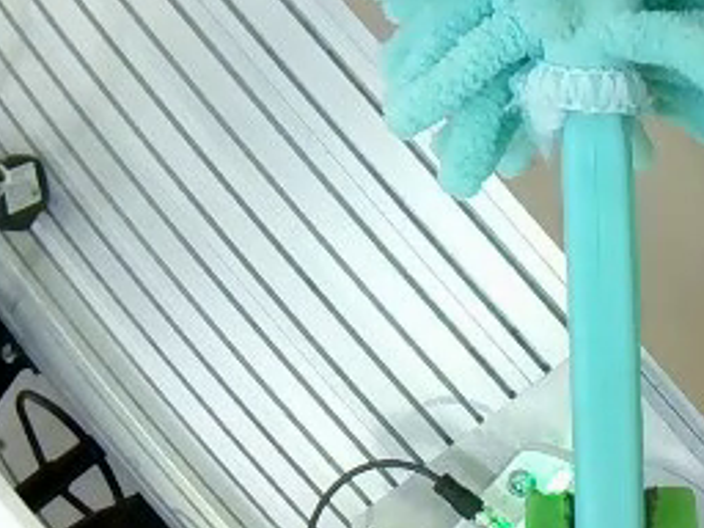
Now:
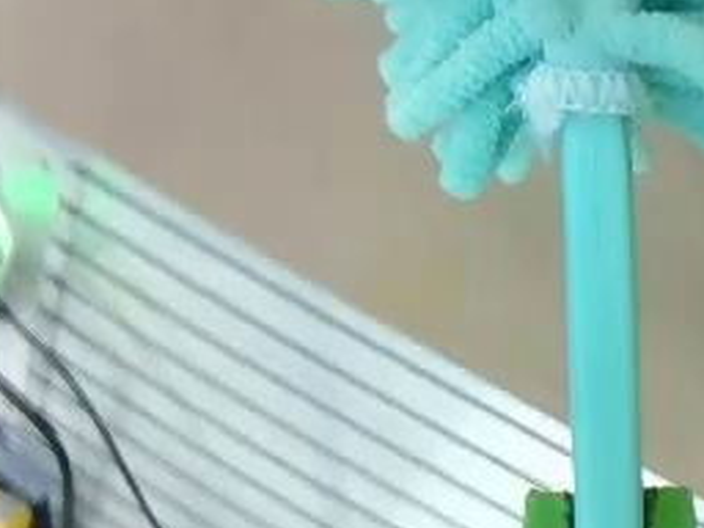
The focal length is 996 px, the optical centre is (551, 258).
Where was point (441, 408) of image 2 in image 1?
out of view
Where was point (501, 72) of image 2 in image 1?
moved
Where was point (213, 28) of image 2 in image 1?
out of view
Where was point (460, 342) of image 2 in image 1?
out of view
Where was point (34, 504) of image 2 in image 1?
out of view
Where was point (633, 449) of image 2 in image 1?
moved
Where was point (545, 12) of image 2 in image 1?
moved
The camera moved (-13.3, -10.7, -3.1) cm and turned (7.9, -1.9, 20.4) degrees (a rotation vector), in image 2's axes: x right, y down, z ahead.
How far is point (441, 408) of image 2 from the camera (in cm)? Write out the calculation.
In image 1: out of view, so can't triangulate
Depth by eye ≈ 58.7 cm
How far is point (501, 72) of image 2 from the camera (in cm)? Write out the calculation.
In image 1: it moved, so can't triangulate
Depth by eye ≈ 13.1 cm
